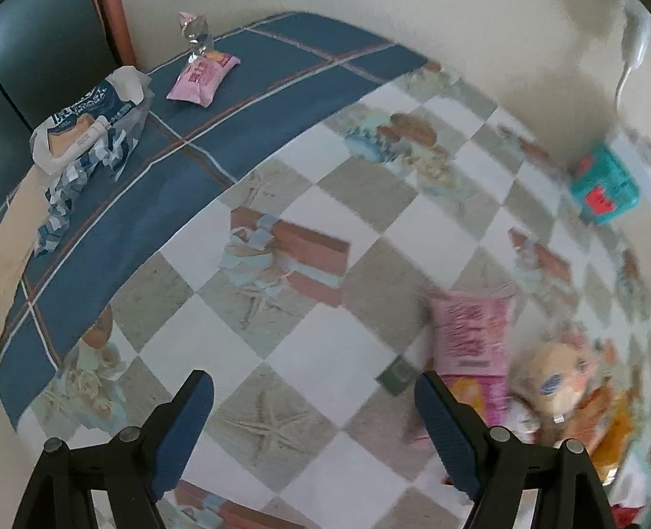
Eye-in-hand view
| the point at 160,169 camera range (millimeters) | 224 |
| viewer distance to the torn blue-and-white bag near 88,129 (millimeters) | 201 |
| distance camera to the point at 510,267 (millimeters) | 221 |
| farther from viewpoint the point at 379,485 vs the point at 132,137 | point at 132,137 |
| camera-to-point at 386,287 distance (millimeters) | 202 |
